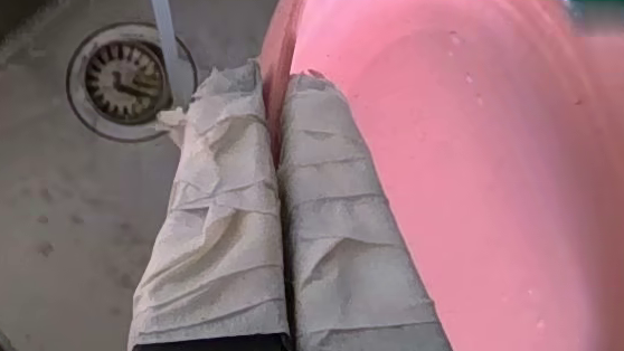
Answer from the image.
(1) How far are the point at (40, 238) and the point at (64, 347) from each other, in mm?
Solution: 84 mm.
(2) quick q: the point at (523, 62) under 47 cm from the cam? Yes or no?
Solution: Yes.
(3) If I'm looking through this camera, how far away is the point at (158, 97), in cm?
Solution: 59.5 cm.
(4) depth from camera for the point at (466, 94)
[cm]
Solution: 19.4 cm.
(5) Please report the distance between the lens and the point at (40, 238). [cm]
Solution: 53.2 cm.
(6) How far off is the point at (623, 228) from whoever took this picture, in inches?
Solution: 8.7 in.
